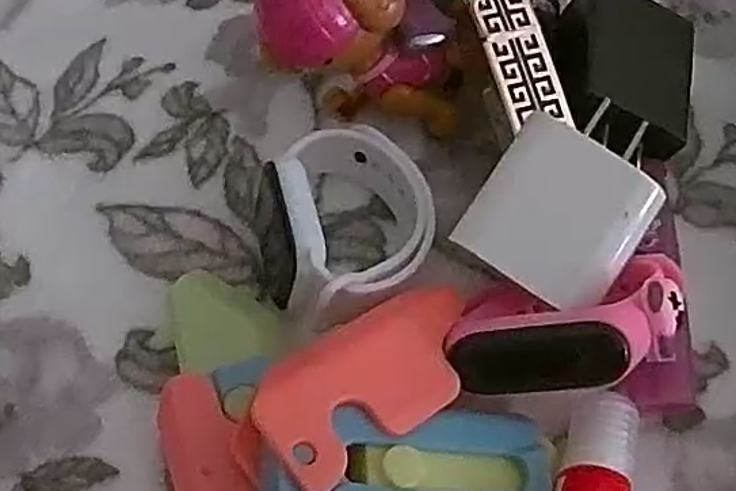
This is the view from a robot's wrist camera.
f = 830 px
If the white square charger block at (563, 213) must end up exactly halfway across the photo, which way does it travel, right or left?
left
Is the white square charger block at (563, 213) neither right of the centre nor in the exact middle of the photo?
no
